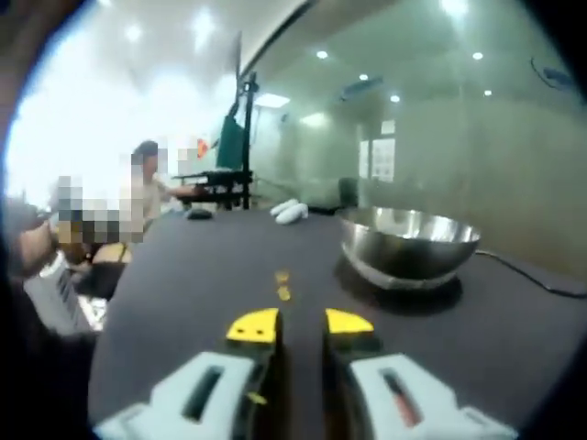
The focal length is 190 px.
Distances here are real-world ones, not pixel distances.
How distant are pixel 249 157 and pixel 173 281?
81.9 centimetres

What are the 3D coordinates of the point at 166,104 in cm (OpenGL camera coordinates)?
(-229.9, 201.4, -218.3)

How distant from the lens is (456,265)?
0.466ft

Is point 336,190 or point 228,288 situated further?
point 336,190

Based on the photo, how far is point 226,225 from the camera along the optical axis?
524 millimetres

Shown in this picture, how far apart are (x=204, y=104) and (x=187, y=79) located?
26.12 inches

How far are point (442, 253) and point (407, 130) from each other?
20.91 inches

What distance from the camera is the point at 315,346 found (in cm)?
13.9

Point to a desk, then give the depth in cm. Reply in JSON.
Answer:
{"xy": [220, 243], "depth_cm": 38.5}

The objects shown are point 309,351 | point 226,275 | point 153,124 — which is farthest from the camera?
point 153,124

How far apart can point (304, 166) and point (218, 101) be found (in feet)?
8.534

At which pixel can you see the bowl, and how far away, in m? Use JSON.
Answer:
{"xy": [408, 246], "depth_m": 0.150}

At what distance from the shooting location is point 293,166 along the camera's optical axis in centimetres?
111.6

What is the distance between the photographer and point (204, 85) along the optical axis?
7.694 ft

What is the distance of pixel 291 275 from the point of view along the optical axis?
0.876 feet

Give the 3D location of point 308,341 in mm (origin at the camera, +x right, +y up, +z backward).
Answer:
(6, -103, -145)

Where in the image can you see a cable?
[556,291]

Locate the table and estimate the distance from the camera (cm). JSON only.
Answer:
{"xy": [183, 302], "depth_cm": 17.7}

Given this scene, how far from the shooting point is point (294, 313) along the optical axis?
0.183 meters

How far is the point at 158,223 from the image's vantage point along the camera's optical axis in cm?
53.2

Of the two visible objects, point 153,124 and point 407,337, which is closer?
point 407,337
